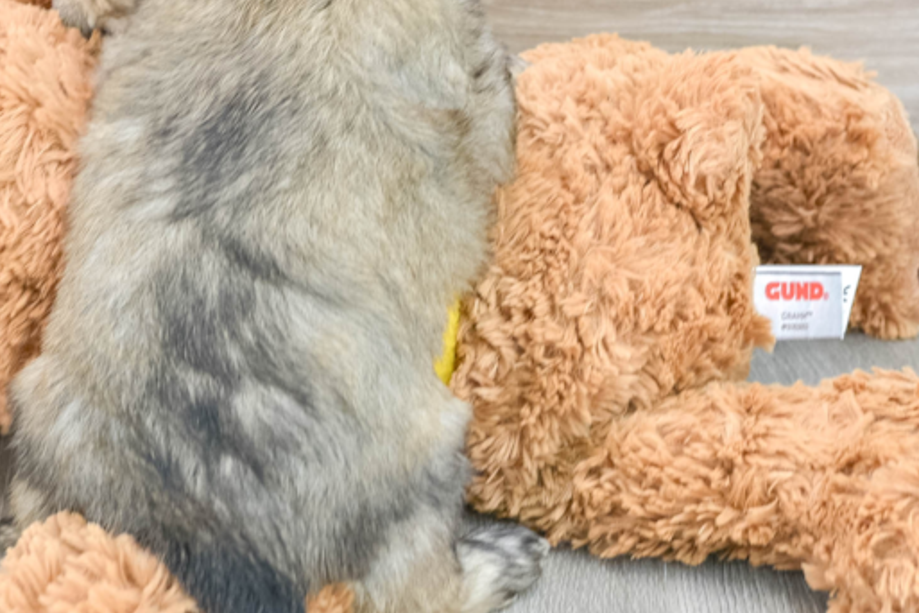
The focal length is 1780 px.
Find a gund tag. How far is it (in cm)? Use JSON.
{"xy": [805, 300], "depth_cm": 64.0}
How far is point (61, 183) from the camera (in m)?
0.544
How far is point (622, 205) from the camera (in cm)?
56.7
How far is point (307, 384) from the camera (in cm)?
49.1
